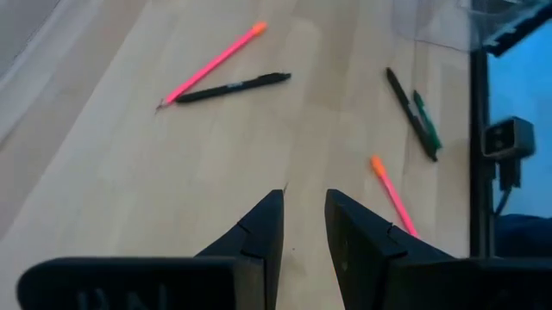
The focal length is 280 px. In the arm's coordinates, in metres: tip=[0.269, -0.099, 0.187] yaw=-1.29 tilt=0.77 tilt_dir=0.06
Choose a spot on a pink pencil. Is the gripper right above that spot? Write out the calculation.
Pink pencil: pixel (257, 29)
Spot straight below the gripper: (250, 249)
Error right in the picture ≈ -0.003 m
Error up in the picture ≈ 0.284 m
Picture right, in the arm's axes = (cos(yaw), sin(yaw)) = (cos(-1.29), sin(-1.29)) = (0.277, -0.961)
Picture up, in the arm's axes = (-sin(yaw), cos(yaw)) = (0.961, 0.277)
Move = error right × picture right + error up × picture up = -0.003 × (0.277, -0.961) + 0.284 × (0.961, 0.277) = (0.272, 0.082) m
Goal = tip + move = (0.269, -0.099) + (0.272, 0.082) = (0.541, -0.017) m
Length of the move = √(0.272² + 0.082²) = 0.284 m
Lined up (within 0.02 m)? 0.284 ≥ 0.02, so no
